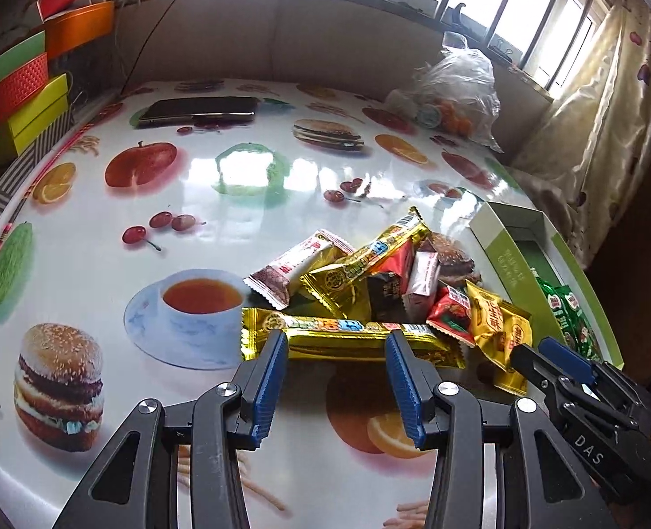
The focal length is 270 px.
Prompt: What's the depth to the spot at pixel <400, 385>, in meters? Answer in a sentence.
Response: In camera coordinates, the spot at pixel <400, 385> has a depth of 0.09m.

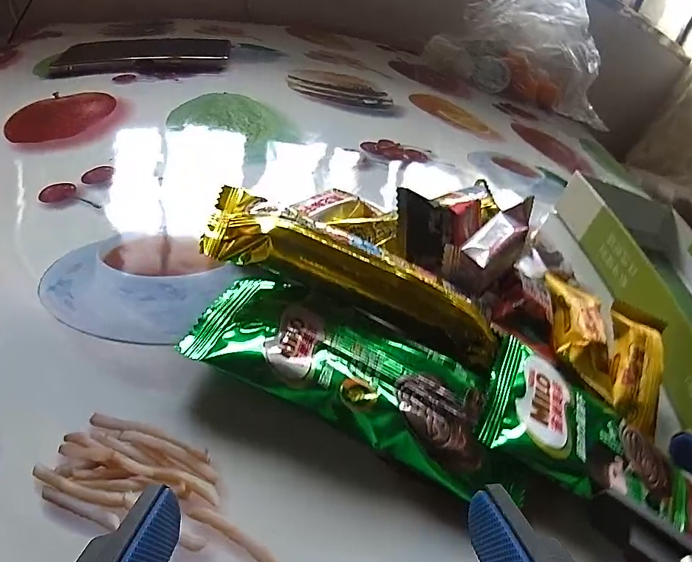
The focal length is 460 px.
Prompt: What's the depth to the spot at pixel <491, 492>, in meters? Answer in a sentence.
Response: In camera coordinates, the spot at pixel <491, 492> has a depth of 0.10m.

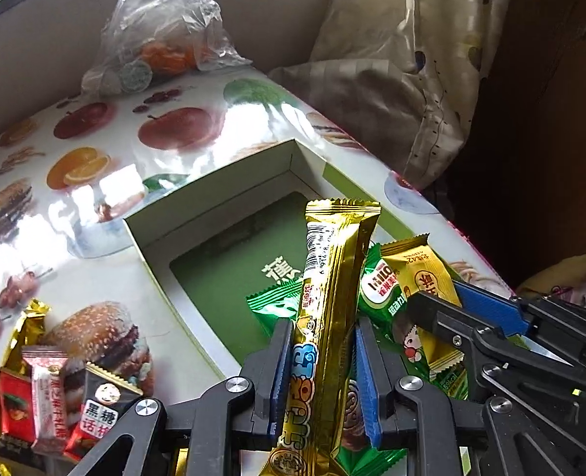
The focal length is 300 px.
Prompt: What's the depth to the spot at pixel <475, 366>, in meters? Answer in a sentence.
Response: In camera coordinates, the spot at pixel <475, 366> has a depth of 0.09m.

